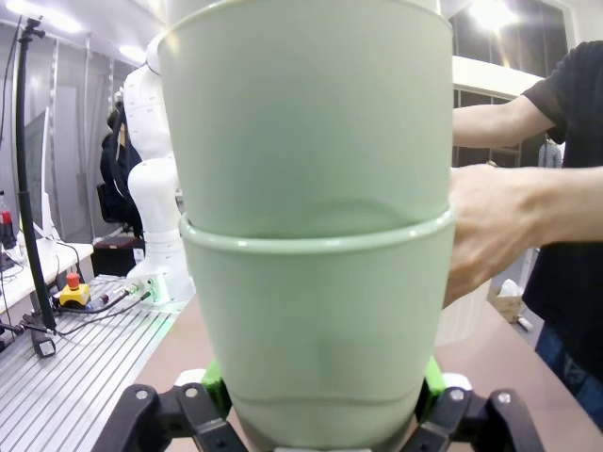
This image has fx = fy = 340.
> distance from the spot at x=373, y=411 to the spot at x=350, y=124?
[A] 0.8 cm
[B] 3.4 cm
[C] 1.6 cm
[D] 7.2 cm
D
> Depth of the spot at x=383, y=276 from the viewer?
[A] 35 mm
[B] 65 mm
B
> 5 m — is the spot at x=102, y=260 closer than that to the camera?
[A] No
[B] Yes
B
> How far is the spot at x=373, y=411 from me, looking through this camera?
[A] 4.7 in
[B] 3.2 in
B
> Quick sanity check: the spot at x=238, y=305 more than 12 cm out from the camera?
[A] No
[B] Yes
A
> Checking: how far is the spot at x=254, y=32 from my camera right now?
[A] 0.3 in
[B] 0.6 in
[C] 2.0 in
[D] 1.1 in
C
